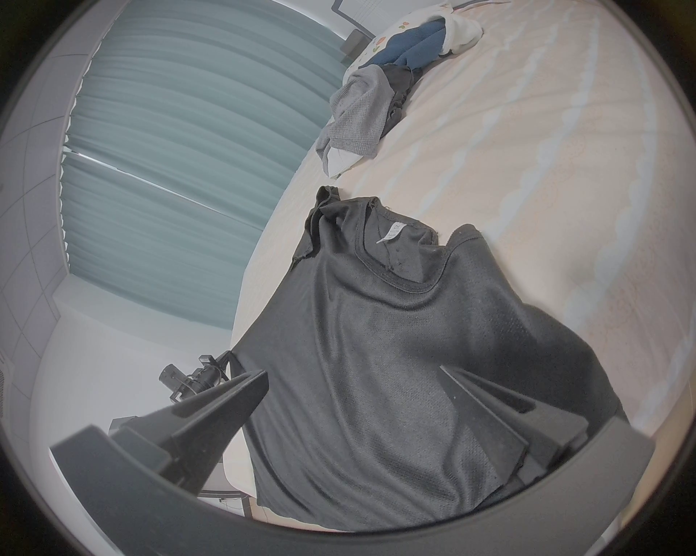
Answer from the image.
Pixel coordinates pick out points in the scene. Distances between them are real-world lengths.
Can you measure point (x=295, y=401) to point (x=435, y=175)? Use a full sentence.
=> A straight line from point (x=295, y=401) to point (x=435, y=175) would be 33.1 centimeters long.
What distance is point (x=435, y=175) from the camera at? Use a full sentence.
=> Seen from the camera, point (x=435, y=175) lies at a depth of 16.9 centimeters.
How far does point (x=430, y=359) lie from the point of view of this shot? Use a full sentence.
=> From the viewpoint of this photo, point (x=430, y=359) is 11.8 centimeters away.
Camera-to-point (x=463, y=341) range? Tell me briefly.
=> The camera depth at point (x=463, y=341) is 10.2 centimeters.
